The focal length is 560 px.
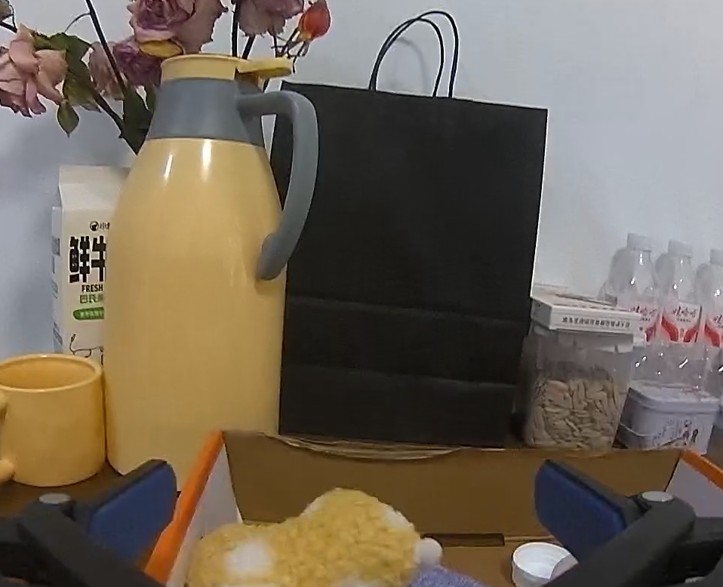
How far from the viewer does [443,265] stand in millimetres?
514

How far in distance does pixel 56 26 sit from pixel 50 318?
369 mm

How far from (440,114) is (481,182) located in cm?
7.4

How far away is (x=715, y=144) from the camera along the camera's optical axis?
2.002 feet

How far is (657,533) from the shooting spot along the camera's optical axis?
0.078 m

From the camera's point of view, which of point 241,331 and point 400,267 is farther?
point 400,267

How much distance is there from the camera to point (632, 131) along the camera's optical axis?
0.608 metres

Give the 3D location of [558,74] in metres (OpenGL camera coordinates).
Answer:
(0.229, 0.258, -0.597)

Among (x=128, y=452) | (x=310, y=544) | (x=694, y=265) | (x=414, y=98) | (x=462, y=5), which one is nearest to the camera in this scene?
(x=310, y=544)

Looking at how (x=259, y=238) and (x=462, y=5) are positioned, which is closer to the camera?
(x=259, y=238)

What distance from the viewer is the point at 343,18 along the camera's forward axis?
584 millimetres

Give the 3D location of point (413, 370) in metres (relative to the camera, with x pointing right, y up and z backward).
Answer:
(0.048, -0.072, -0.521)

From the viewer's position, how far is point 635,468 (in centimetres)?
34.8

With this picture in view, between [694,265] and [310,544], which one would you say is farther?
[694,265]

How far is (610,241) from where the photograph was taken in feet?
2.058

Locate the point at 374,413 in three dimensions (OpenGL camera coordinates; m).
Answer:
(0.012, -0.113, -0.523)

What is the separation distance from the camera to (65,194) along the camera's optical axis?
0.433 metres

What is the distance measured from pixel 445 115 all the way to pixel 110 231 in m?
0.310

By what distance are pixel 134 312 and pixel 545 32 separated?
539 mm

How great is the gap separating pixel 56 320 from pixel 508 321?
415mm

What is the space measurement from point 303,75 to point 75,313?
1.145 ft

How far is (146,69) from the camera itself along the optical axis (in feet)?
1.304

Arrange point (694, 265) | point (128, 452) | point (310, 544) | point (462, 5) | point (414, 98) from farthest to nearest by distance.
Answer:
1. point (694, 265)
2. point (462, 5)
3. point (414, 98)
4. point (128, 452)
5. point (310, 544)
